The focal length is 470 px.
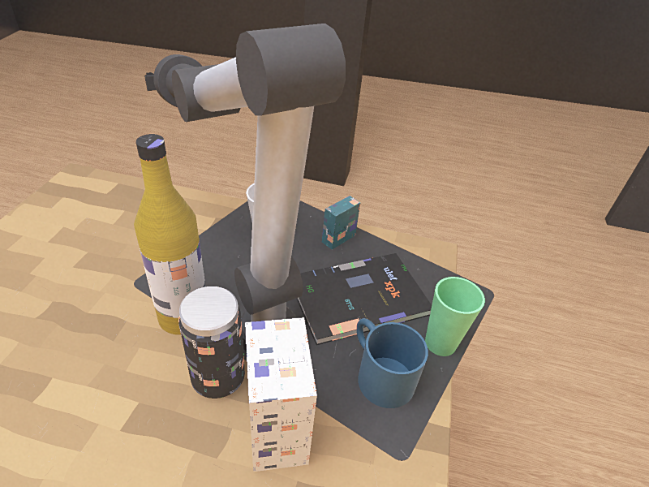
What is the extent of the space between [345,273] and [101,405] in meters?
0.41

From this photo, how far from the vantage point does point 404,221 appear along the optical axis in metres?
2.00

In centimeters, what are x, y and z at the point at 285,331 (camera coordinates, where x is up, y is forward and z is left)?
(-9.7, 51.6, 4.3)

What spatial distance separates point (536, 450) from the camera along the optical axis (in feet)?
4.22

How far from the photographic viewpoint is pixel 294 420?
487 millimetres

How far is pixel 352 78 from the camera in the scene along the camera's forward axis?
182.4cm

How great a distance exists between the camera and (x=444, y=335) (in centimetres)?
66.3

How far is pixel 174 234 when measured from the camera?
0.57 metres

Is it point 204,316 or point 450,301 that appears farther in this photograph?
point 450,301

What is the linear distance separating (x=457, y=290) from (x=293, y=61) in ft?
1.44

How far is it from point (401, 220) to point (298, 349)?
156.2cm

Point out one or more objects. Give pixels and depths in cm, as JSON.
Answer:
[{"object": "book", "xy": [359, 297], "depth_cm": 75.6}, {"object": "jar", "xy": [212, 341], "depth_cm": 53.6}, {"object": "cup", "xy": [449, 320], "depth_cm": 63.7}, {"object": "box", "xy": [280, 393], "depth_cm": 46.0}]

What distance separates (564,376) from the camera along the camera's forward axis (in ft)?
4.84

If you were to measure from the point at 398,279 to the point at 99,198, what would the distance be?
599mm

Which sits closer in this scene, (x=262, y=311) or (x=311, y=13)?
(x=262, y=311)

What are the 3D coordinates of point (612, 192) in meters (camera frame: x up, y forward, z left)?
(0.248, 2.294, -1.410)

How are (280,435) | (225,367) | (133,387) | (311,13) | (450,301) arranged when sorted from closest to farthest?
(280,435) < (225,367) < (133,387) < (450,301) < (311,13)

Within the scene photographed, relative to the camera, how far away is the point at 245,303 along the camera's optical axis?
62.0 cm
